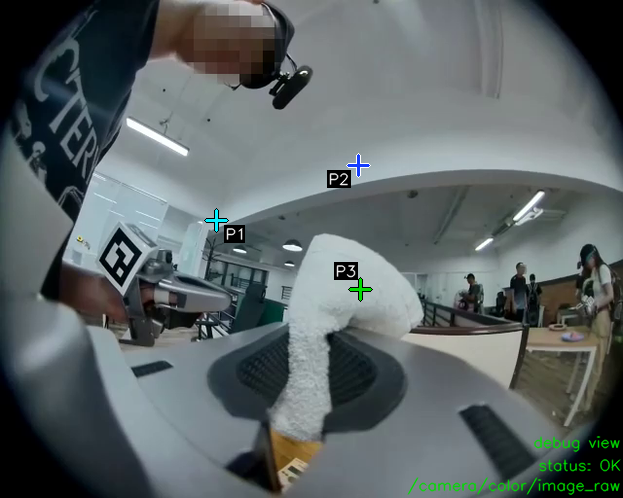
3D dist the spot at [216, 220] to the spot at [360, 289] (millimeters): 3421
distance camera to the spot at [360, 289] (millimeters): 99
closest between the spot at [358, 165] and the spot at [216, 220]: spot at [358, 165]
